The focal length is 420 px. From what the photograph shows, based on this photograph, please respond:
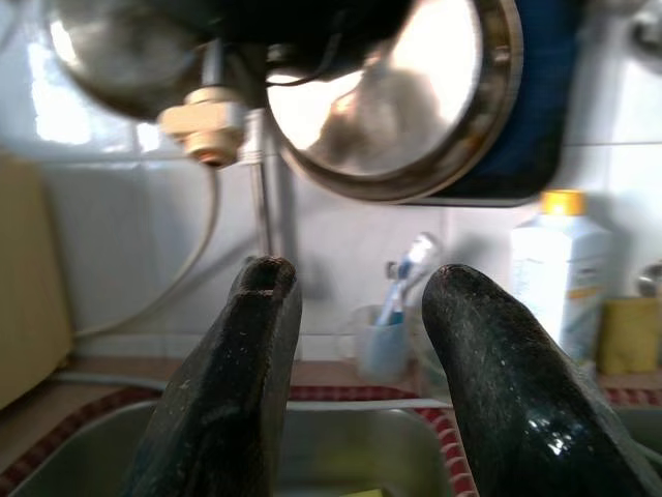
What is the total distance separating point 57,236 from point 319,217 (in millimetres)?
353

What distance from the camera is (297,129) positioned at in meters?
0.45

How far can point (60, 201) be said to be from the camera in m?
0.54

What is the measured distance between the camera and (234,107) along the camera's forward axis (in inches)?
12.21

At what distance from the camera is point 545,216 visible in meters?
0.45

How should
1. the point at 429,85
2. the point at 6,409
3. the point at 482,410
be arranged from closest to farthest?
the point at 482,410, the point at 429,85, the point at 6,409

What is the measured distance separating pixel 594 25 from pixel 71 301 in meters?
0.73

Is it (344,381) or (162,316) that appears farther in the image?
(162,316)

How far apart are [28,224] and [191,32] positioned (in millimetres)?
306

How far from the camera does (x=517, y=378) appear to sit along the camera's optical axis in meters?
0.06

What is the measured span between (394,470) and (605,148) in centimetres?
45.2

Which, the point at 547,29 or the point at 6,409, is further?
the point at 6,409

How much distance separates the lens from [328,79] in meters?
0.42

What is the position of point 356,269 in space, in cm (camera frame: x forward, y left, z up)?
(53.7, -2.9, -3.0)

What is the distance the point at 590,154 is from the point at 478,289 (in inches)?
19.73

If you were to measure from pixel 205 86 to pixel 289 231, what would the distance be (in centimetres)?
23.6

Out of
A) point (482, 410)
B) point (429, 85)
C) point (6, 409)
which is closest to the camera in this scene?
point (482, 410)

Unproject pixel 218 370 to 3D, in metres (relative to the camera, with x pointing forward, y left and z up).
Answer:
(0.060, 0.017, -0.018)

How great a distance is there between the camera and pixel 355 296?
545 millimetres

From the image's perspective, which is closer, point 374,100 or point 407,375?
point 374,100

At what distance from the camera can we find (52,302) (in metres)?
0.52

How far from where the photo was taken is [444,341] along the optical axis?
0.09m

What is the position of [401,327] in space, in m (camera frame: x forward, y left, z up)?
(0.484, -0.079, -0.094)
